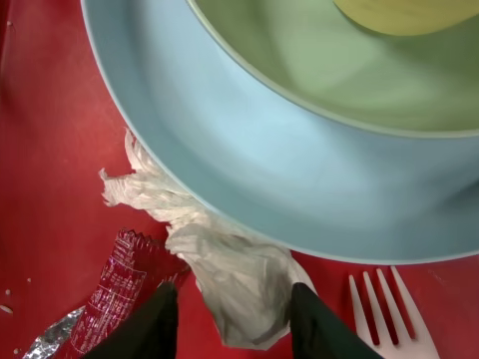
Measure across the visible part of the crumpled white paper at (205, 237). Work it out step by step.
Physical size ≈ 8.7 cm
Edges: (125, 140), (286, 333)
Apparent size = √((286 - 125)² + (333 - 140)²) = 251 px
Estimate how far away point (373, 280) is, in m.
0.12
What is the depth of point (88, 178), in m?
0.13
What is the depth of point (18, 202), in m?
0.13
